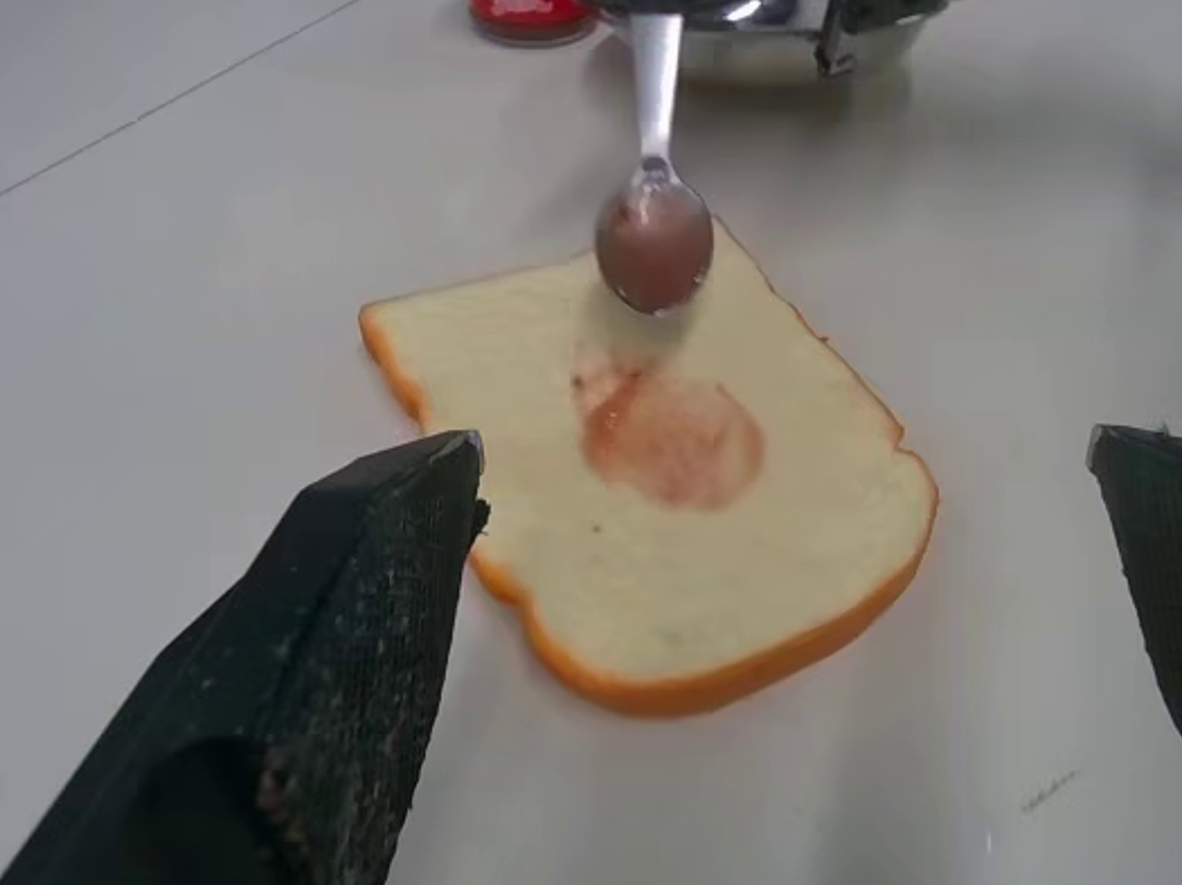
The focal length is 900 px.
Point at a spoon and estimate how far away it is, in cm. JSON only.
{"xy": [656, 226], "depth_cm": 20.9}
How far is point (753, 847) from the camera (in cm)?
15.5
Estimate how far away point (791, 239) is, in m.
0.286
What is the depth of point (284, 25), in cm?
38.7
